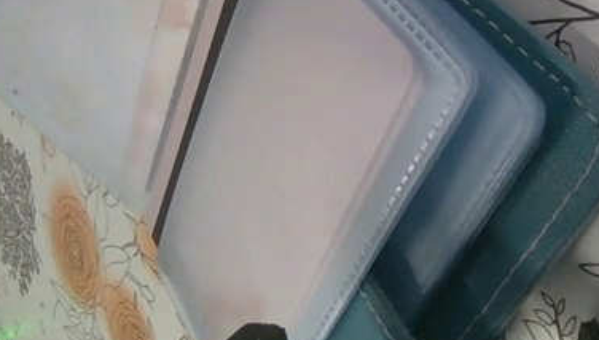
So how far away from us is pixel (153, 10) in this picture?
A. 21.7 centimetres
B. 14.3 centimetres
B.
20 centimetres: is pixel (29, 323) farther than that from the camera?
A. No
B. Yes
B.
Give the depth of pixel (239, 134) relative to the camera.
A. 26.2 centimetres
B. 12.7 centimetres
B.
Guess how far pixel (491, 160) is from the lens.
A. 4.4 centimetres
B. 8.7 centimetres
B.
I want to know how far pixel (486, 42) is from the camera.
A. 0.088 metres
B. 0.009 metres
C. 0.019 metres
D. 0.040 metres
A.
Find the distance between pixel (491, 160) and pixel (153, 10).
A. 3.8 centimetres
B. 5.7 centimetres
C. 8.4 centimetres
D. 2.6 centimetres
C.
